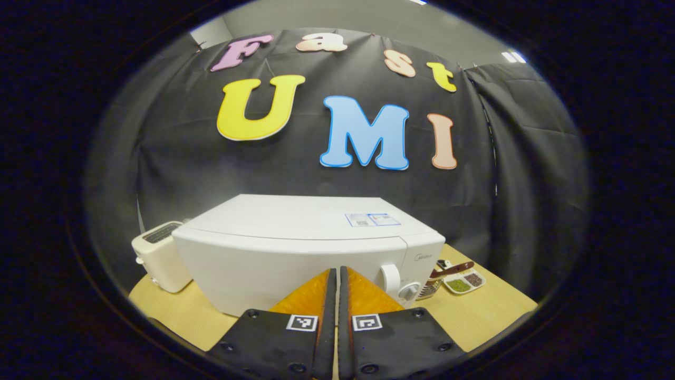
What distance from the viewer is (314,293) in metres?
0.094

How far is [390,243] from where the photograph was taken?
214 mm

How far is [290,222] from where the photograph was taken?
0.861ft

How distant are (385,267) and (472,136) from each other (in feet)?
3.431

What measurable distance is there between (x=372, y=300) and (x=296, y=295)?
50 millimetres

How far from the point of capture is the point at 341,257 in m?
0.192

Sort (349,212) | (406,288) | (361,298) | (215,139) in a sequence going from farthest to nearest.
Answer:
1. (215,139)
2. (349,212)
3. (406,288)
4. (361,298)

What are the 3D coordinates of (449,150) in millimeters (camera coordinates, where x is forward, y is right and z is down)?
(696, 564, -244)

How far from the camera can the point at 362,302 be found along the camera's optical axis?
0.083m

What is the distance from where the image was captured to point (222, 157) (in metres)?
0.526

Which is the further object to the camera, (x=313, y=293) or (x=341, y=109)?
(x=341, y=109)

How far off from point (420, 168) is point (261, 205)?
0.649m

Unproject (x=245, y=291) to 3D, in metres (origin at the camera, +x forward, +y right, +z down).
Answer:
(0.177, -0.134, 0.162)

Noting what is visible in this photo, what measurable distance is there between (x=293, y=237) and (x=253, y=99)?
65.6 cm

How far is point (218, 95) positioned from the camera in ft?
1.562

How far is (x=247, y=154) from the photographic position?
55.1 cm

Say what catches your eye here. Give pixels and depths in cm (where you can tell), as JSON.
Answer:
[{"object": "little divided dish", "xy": [464, 281], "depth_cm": 37.7}, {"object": "microwave oven", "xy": [295, 253], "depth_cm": 17.8}, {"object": "door handle", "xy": [390, 277], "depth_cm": 18.7}, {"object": "dial", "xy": [408, 290], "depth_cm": 23.9}, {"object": "white toaster", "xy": [161, 256]}]

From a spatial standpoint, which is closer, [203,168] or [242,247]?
[242,247]
